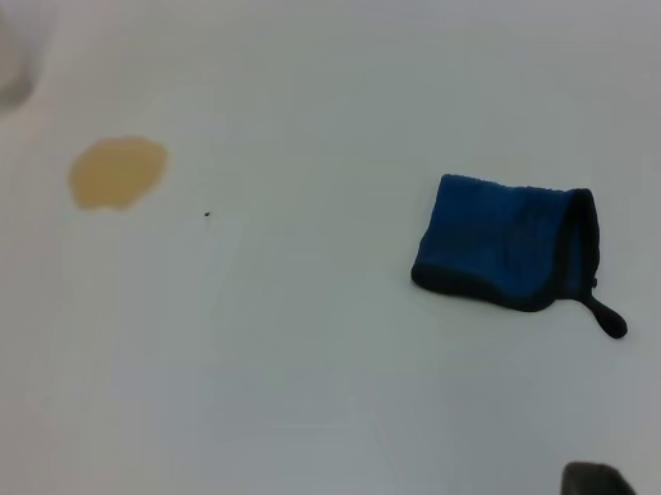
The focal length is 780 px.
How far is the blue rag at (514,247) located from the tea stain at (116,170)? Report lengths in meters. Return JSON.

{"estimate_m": 0.318}

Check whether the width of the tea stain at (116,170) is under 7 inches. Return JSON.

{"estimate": true}

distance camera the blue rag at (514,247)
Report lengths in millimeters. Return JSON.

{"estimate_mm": 572}

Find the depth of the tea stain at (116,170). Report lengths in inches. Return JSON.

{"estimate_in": 24.5}

